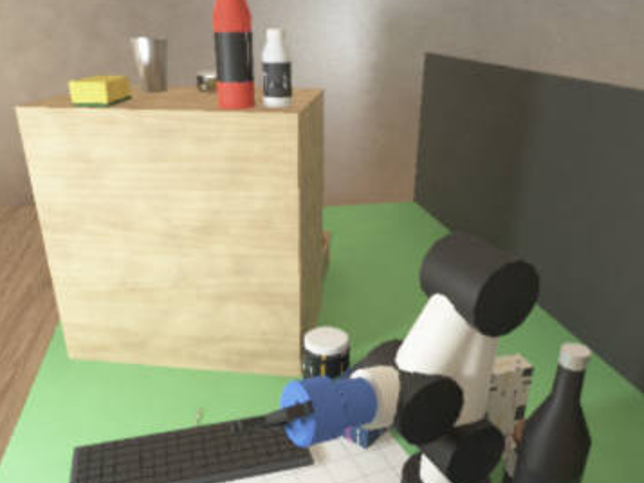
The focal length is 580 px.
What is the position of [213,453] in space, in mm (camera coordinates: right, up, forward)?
(-168, -328, 874)

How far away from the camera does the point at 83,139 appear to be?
3.234ft

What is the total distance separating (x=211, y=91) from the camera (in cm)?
115.4

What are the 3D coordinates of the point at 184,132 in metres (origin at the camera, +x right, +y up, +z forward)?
(-0.223, 0.174, 0.960)

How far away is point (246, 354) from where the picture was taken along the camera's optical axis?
109.7cm

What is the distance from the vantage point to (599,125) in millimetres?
1159

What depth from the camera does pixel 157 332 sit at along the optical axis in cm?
110.5

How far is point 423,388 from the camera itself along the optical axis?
67.7 centimetres

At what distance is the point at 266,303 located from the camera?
1.053 m

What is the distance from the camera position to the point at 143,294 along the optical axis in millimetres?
1079

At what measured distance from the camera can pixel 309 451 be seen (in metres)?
0.885

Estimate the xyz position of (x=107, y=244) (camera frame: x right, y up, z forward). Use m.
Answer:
(-0.389, -0.007, 1.051)
